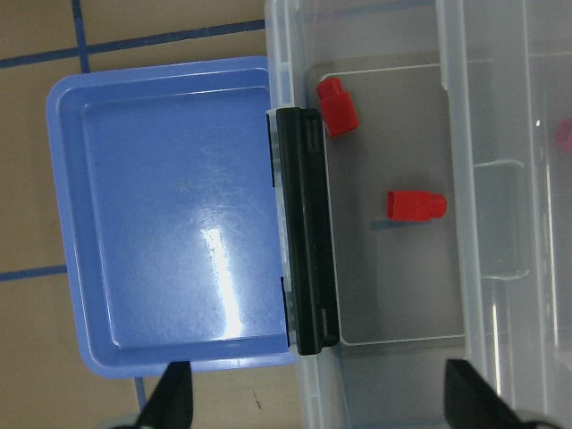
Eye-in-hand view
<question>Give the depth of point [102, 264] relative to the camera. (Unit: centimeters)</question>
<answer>roughly 48.4 cm</answer>
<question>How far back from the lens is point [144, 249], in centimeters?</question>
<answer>roughly 48.1 cm</answer>
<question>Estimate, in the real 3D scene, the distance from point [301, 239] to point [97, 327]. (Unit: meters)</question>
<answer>roughly 0.310 m</answer>
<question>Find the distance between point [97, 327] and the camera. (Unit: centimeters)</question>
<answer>roughly 47.7 cm</answer>
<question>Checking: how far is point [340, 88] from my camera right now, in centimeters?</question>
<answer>roughly 43.5 cm</answer>
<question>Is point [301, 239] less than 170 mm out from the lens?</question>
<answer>no</answer>
